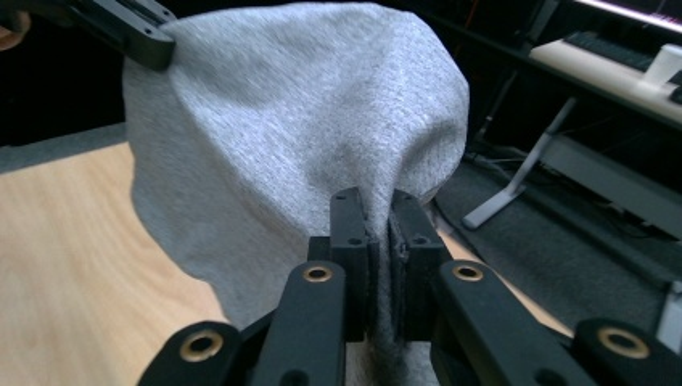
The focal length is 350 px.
Query: How far back from the lens is pixel (517, 246)? Roughly is fine. Reply in plain English.
Result: Around 1.5 meters.
Query: Which is farther from the spot the photo was taken from, pixel (32, 213) or pixel (95, 139)? Reply in plain English.
Result: The farther one is pixel (95, 139).
Query: Distance of pixel (594, 200) from the lens? Roughly is fine. Reply in plain English.
Result: 1.8 meters, roughly.
Query: Pixel (472, 179) from pixel (517, 246), distance? Roughly is fine. Reply in plain English.
Result: ~0.4 meters
Query: I want to know how far pixel (594, 200) is from pixel (256, 86). Roughly is fine. Reply in plain English.
Result: Approximately 2.2 meters.
Query: Please identify which of pixel (472, 179) and pixel (256, 86) is nearest the camera. Reply in plain English.
Result: It looks like pixel (256, 86) is nearer.
Query: how far is it pixel (32, 213) to pixel (95, 139)
Roughly is fine. Reply in plain English.
Result: It's about 1.4 meters.
Query: How far is pixel (24, 161) from where the picture was taken? Roughly is fine. Reply in plain English.
Result: Looks like 1.4 meters.
